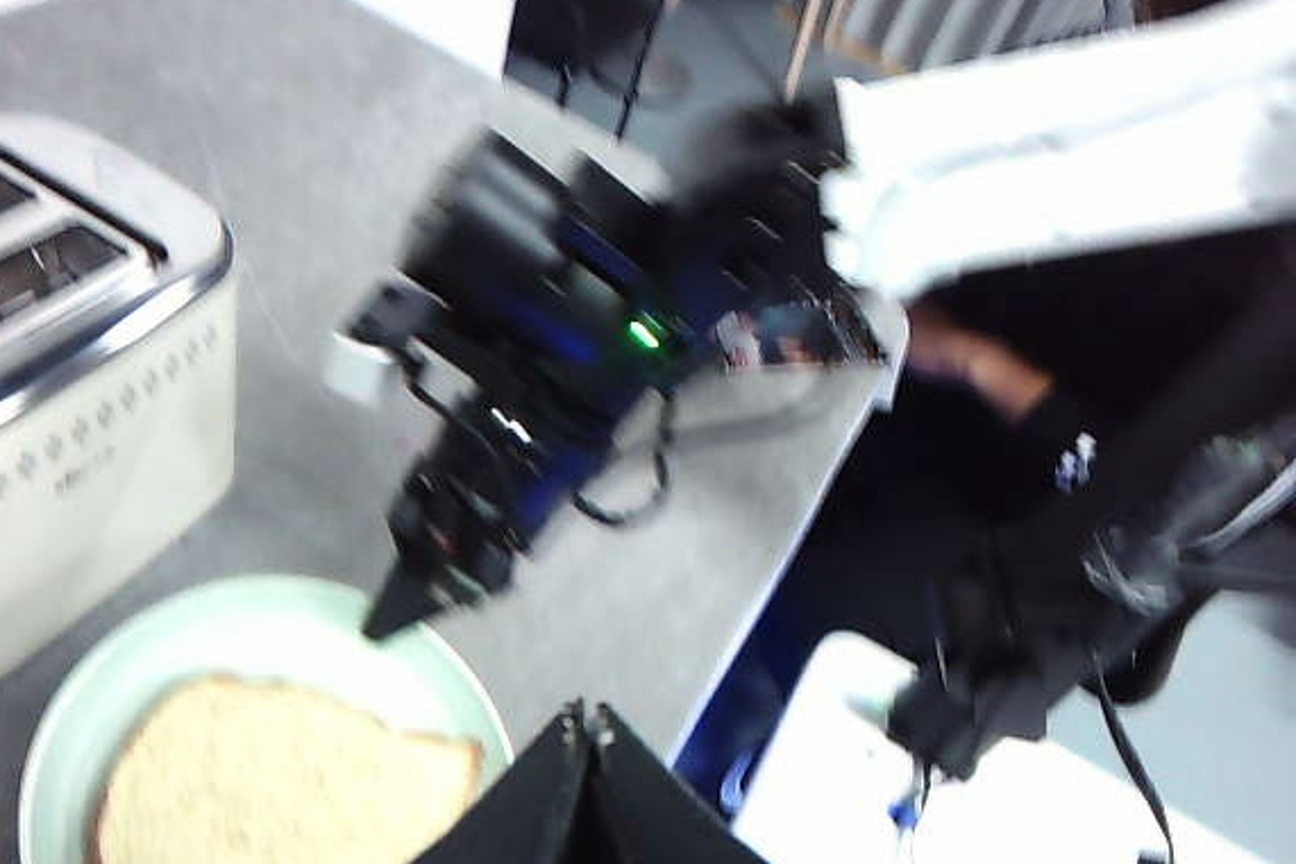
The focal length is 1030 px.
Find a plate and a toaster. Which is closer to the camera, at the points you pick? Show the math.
Plate: pixel (259, 629), depth ≈ 54.3 cm
Toaster: pixel (41, 402), depth ≈ 40.0 cm
Depths: 40.0 < 54.3
Answer: toaster
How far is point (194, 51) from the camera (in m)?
0.90
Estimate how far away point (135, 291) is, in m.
0.44
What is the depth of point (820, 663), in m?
0.64
